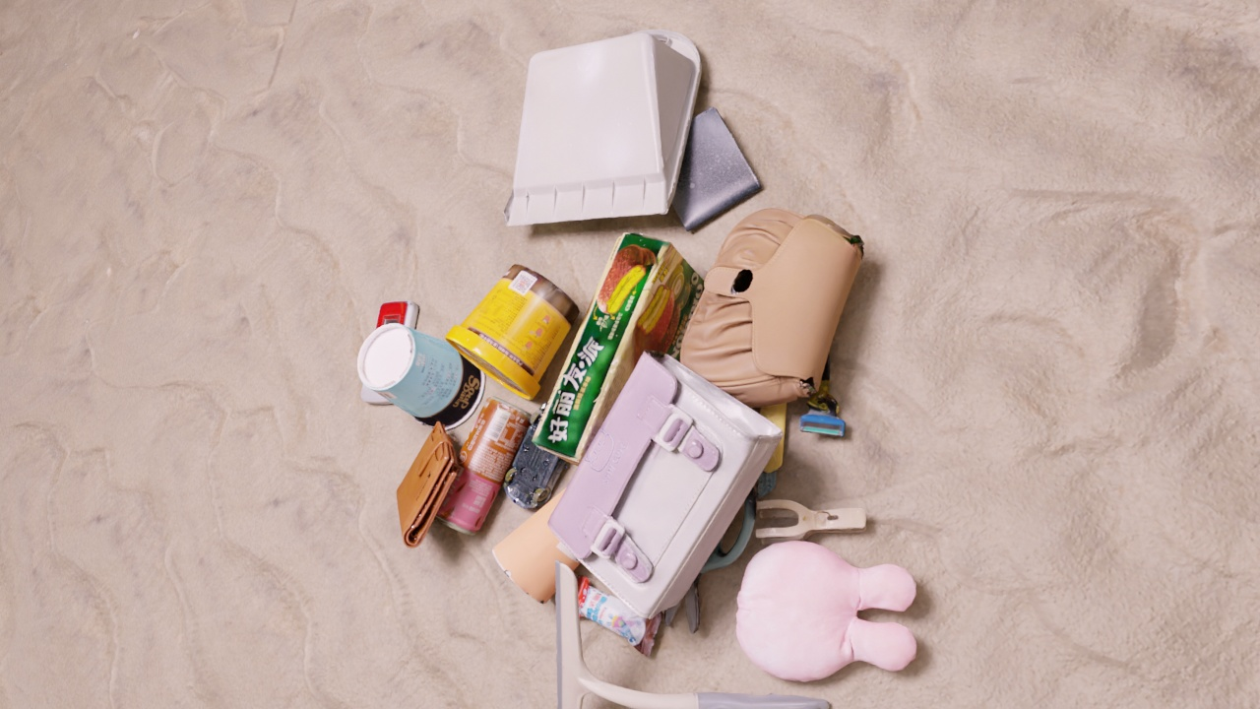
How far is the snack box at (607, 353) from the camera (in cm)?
93.0
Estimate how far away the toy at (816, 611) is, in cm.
79.5
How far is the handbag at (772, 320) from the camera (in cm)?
88.1
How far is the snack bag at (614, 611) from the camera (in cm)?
89.2
